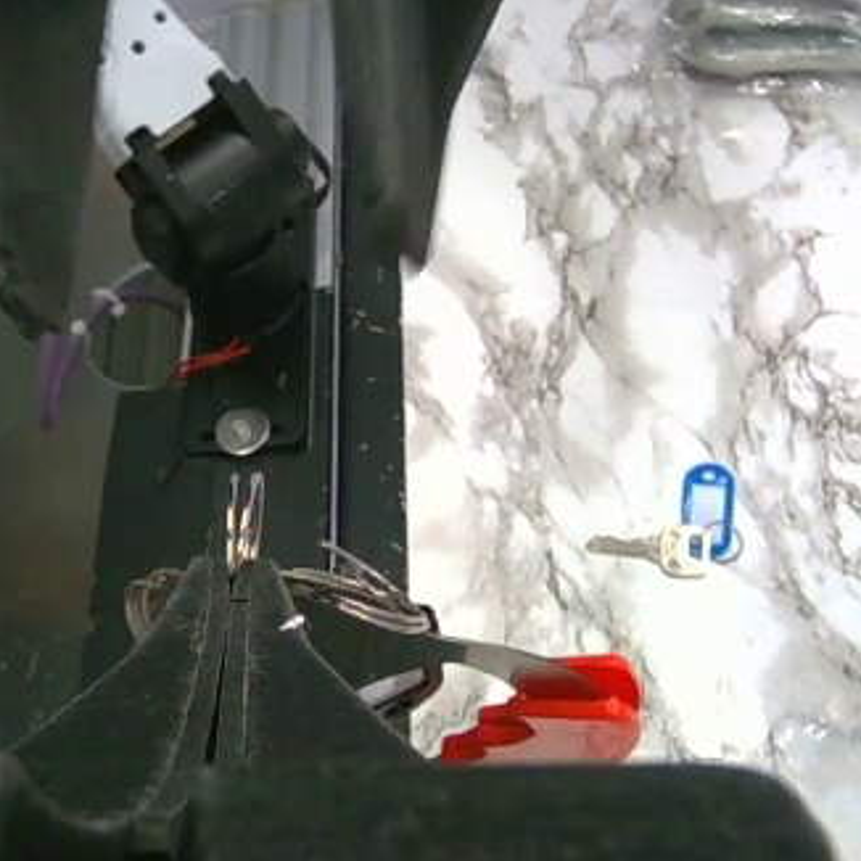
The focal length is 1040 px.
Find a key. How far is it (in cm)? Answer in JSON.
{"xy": [680, 548], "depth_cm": 47.1}
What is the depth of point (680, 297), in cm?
54.2
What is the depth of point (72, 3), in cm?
15.6
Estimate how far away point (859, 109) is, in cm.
57.6
